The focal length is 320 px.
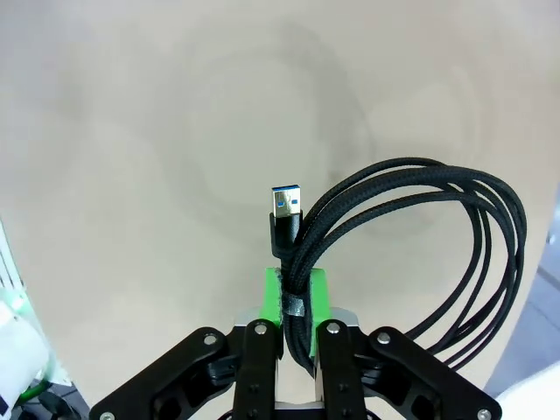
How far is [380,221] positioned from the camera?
0.25 m

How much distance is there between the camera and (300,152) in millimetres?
227

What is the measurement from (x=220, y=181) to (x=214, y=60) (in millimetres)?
89

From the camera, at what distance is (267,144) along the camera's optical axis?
0.22 m

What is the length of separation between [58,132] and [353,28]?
242mm

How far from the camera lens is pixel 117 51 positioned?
0.616ft

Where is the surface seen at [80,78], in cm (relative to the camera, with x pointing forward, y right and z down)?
(19.1, -15.3, -10.8)

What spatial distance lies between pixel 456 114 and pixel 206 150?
7.95 inches

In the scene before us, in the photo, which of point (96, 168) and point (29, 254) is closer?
point (96, 168)

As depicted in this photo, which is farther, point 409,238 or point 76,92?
point 409,238

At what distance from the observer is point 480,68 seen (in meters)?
0.21

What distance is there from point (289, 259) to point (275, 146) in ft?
0.35

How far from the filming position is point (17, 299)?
1.345 feet

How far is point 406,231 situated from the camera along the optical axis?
0.846ft

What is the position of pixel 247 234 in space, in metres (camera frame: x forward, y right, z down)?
(0.247, -0.026, 0.012)

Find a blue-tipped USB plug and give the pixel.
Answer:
(286, 202)

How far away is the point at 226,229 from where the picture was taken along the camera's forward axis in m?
0.24
